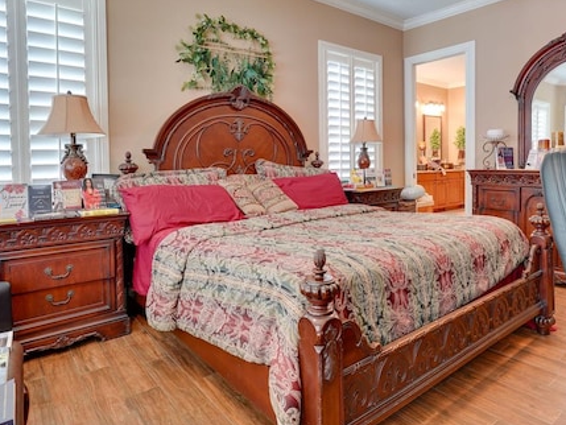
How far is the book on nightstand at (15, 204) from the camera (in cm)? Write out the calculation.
Endpoints: (13, 182), (13, 220)
True span ≈ 23.4 cm
Span in the image = 220 - 182 = 38 px
Focal length ≈ 380 px
Depth = focal length · true span / span in the image = 380 · 23.4 / 38 = 234.0 cm
